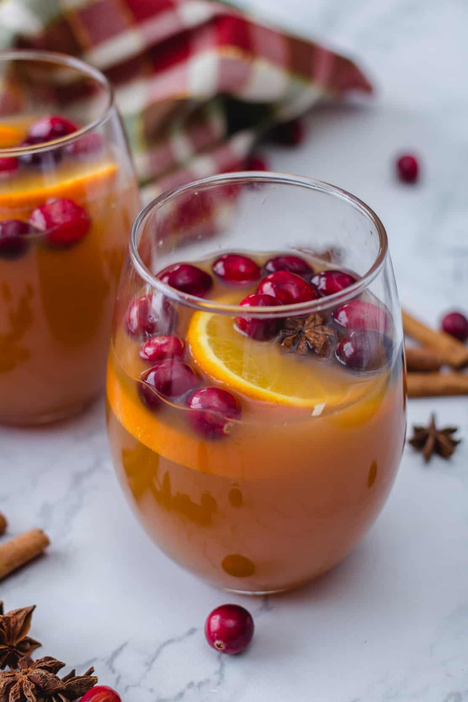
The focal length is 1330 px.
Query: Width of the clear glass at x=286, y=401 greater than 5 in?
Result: no
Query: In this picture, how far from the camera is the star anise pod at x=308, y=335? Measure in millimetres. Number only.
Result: 392
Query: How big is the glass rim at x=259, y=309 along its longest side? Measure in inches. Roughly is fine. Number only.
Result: 3
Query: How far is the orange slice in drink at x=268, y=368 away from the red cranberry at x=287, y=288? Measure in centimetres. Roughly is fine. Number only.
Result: 4
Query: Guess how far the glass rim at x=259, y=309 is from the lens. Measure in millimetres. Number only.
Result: 370
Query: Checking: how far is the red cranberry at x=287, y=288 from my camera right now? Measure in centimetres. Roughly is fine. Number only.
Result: 42
